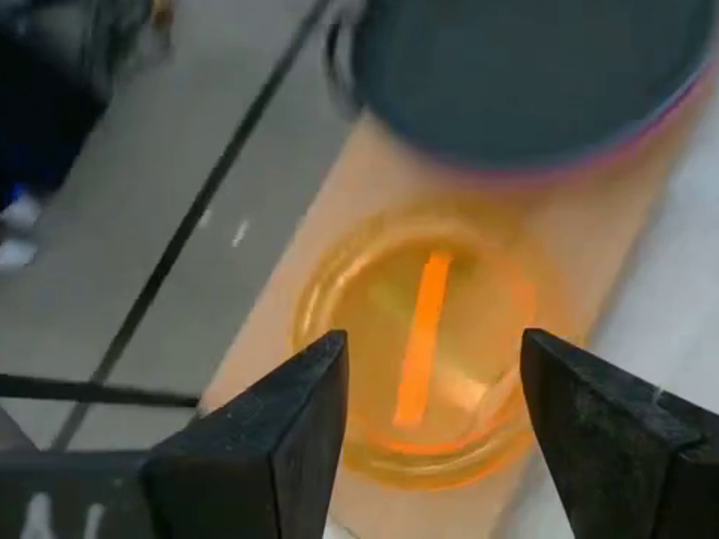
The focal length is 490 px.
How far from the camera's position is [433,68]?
288 mm

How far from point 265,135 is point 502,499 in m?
1.58

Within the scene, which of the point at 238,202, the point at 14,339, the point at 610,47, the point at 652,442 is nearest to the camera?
the point at 652,442

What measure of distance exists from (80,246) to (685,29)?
2103mm

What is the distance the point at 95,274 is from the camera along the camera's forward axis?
1838mm

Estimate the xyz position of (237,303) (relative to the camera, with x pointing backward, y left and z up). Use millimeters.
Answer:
(-1508, 369, -103)

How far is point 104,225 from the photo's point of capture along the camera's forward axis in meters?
1.90

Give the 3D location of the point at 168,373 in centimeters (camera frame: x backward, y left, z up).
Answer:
(-154.8, 59.1, -32.4)

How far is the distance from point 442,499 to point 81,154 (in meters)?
2.29

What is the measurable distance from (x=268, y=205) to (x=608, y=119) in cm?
141.4

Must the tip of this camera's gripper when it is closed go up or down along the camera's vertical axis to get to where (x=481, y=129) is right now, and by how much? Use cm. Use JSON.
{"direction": "up", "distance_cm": 9.3}

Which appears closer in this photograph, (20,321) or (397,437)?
(397,437)

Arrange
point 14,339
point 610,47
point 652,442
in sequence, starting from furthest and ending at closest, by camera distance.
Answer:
point 14,339, point 610,47, point 652,442

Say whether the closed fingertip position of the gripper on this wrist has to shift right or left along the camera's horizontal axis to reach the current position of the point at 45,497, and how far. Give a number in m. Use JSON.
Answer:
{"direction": "left", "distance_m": 0.041}

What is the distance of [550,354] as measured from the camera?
89mm

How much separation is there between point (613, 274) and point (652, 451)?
0.631ft

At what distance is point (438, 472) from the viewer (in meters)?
0.24

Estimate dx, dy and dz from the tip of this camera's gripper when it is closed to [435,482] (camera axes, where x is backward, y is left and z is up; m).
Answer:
(-0.133, -0.020, -0.088)

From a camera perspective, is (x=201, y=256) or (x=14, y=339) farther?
(x=14, y=339)

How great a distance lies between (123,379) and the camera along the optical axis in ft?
5.33

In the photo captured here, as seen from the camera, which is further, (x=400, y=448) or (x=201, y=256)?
(x=201, y=256)

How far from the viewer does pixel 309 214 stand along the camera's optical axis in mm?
321

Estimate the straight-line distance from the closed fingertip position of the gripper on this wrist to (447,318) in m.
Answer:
0.16

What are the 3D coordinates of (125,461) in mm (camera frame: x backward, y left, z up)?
(-36, 17, -14)

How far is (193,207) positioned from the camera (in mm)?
1712

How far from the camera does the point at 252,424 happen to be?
65mm

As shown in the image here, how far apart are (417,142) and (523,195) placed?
66mm
